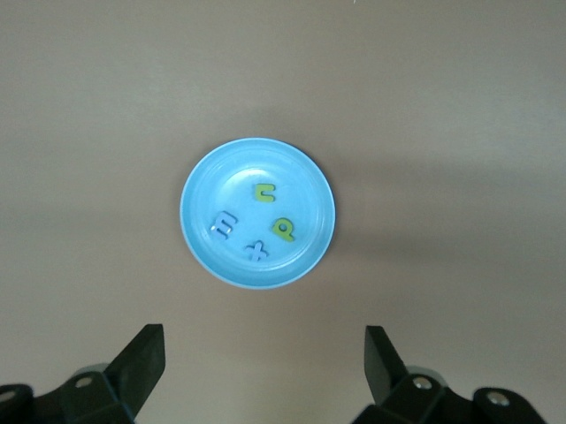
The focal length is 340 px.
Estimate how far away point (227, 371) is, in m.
0.522
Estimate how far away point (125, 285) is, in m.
0.495
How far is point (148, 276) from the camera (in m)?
0.491
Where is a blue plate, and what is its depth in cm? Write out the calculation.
Pixel: (258, 212)
Endpoints: (180, 213), (334, 213)
Apparent span = 334 - 180 = 154 px
Real span: about 19.8 cm
Depth = focal length * real span / apparent span = 340 * 19.8 / 154 = 43.7 cm
